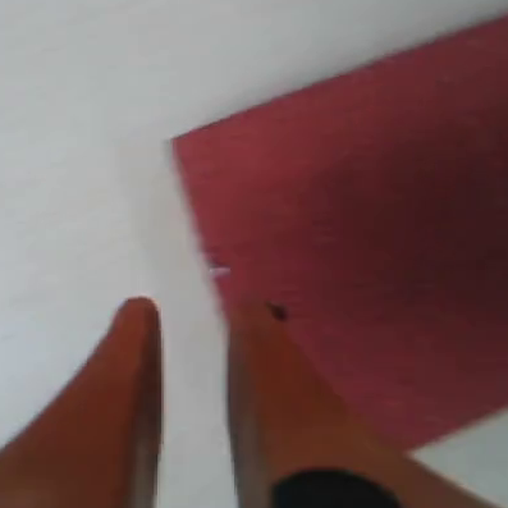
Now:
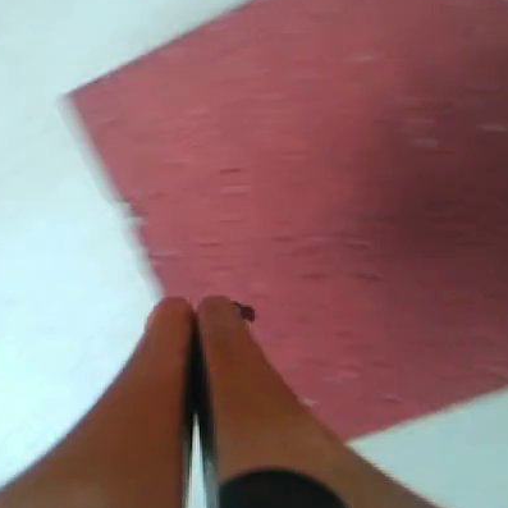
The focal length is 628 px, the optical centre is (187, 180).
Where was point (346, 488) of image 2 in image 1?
on the gripper
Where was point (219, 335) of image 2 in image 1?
on the gripper
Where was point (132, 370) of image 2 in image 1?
on the gripper
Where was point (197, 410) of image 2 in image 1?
on the gripper
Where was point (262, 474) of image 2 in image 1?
on the gripper
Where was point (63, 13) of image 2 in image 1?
out of view
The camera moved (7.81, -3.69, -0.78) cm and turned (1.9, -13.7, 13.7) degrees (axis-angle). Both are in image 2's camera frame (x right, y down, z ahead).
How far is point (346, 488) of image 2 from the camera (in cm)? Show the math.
In image 1: it moves with the camera, so can't triangulate
Depth by eye ≈ 6.2 cm
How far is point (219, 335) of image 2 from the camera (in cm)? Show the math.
In image 1: it moves with the camera, so can't triangulate
Depth by eye ≈ 9.8 cm
